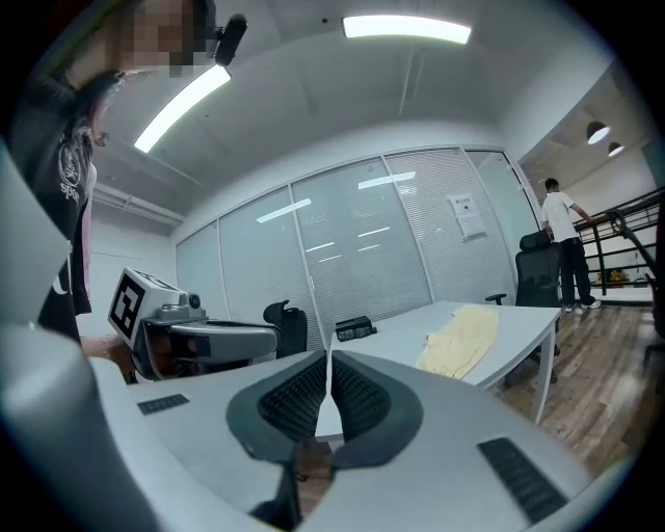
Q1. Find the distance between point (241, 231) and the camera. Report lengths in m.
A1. 1.66 m

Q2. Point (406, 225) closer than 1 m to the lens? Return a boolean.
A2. False

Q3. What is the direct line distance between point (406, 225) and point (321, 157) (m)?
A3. 1.23 m

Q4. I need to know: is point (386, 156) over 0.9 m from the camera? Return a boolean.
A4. True

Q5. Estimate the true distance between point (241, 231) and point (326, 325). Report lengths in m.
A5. 1.42 m

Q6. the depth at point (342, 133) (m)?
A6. 1.58 m

